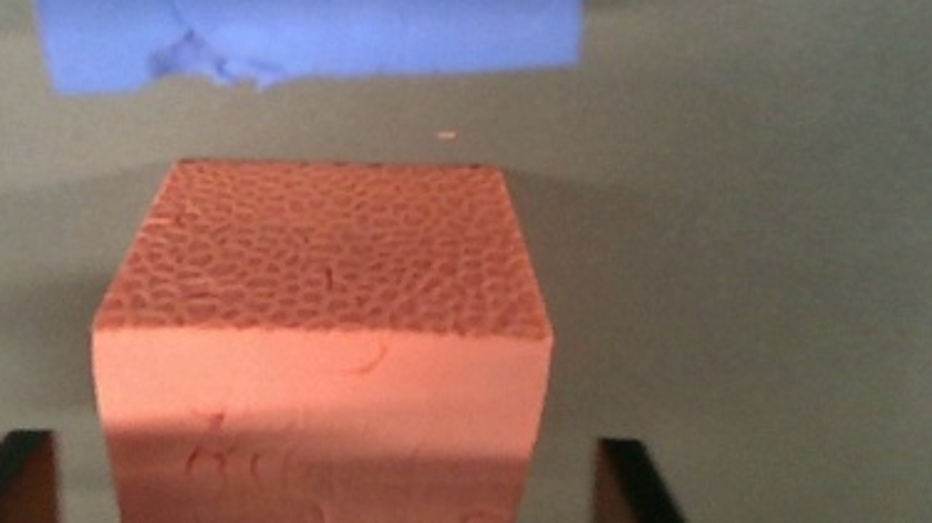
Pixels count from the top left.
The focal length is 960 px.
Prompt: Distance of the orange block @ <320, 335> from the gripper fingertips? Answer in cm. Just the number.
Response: 5.7

